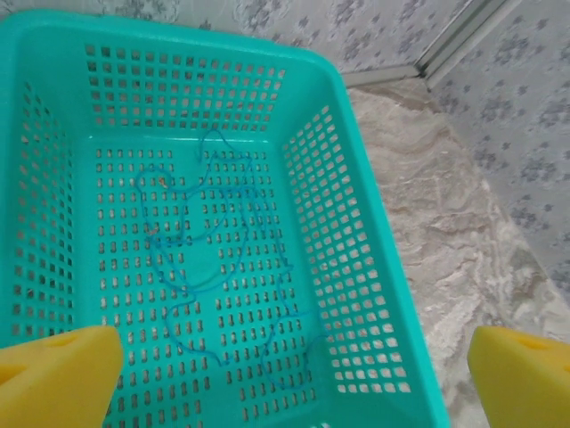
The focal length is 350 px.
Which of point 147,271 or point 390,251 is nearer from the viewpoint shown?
point 390,251

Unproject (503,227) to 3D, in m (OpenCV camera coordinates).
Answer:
(0.307, 0.019, 0.497)

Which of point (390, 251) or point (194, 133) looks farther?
point (194, 133)

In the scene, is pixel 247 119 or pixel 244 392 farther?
pixel 247 119

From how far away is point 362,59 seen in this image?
511 mm

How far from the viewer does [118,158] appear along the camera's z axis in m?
0.323

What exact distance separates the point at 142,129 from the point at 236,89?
9.7 centimetres

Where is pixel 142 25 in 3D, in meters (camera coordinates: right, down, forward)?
(-0.113, -0.145, 0.265)

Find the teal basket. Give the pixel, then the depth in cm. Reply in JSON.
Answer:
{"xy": [356, 267], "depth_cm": 29.5}

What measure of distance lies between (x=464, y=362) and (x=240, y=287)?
26.6cm

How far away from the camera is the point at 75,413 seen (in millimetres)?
76

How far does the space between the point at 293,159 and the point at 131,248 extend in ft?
0.583

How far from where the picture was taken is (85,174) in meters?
0.305

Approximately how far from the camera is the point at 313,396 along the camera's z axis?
31.0 cm

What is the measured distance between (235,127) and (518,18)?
0.447 meters

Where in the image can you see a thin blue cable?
[209,290]

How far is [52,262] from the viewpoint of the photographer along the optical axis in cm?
23.4

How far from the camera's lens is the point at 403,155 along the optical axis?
1.562ft

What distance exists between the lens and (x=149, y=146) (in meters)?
0.338
